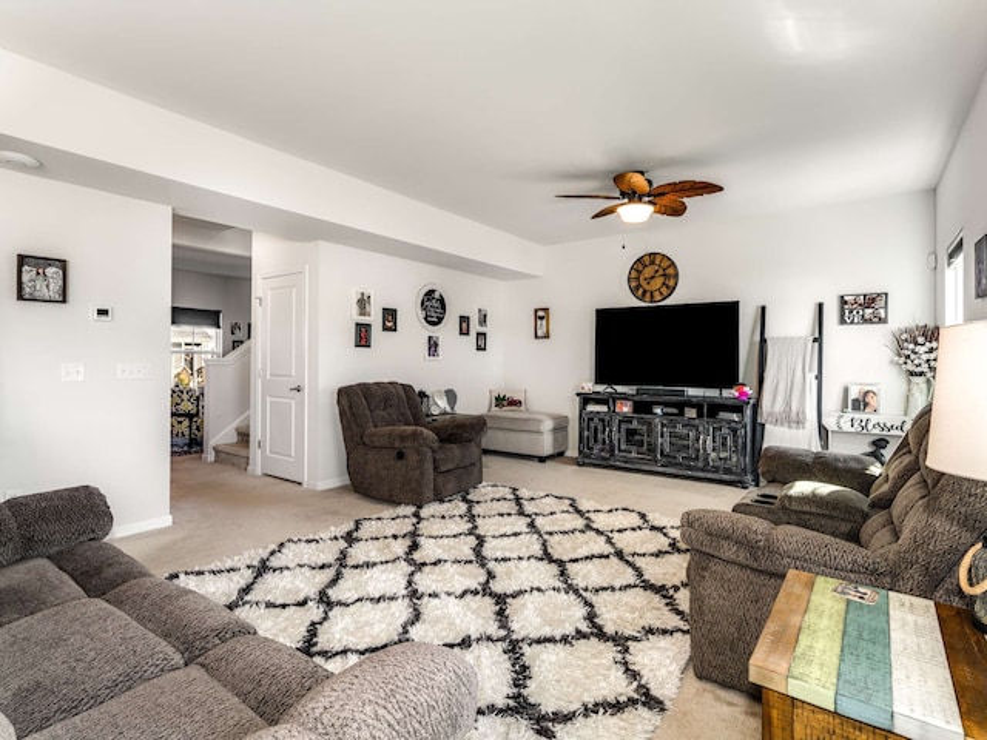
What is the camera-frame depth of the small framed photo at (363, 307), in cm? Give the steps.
Opposite edges: (364, 289), (362, 320)
Actual size parallel to the image plane ≈ 30.1 cm
Apparent size = sqrt((364 - 362)^2 + (320 - 289)^2) = 31 px
Focal length ≈ 530 px
Depth = focal length * actual size / apparent size = 530 * 30.1 / 31 = 514.6 cm
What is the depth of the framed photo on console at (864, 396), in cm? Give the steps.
Opposite edges: (845, 399), (880, 399)
Actual size parallel to the image plane ≈ 30.0 cm
Apparent size = 880 - 845 = 35 px
Depth = focal length * actual size / apparent size = 530 * 30.0 / 35 = 454.3 cm
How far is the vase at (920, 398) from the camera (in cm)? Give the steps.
Opposite edges: (915, 376), (912, 420)
Actual size parallel to the image plane ≈ 35.7 cm
Apparent size = sqrt((915 - 912)^2 + (420 - 376)^2) = 44 px
Depth = focal length * actual size / apparent size = 530 * 35.7 / 44 = 430.0 cm
